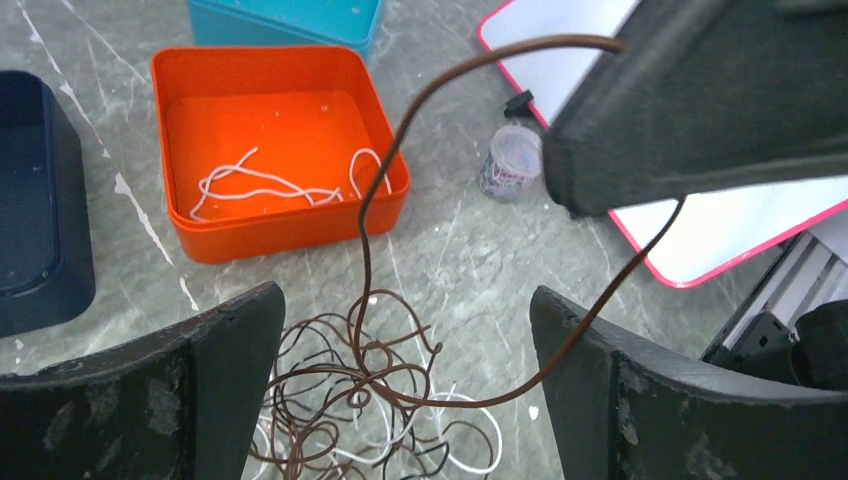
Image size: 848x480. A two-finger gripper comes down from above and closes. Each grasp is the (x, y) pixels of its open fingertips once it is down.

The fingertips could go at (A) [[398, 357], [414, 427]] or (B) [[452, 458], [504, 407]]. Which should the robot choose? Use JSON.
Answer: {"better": "A", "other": "off_balance"}

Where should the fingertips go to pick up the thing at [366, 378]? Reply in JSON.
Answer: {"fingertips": [[376, 414], [426, 365]]}

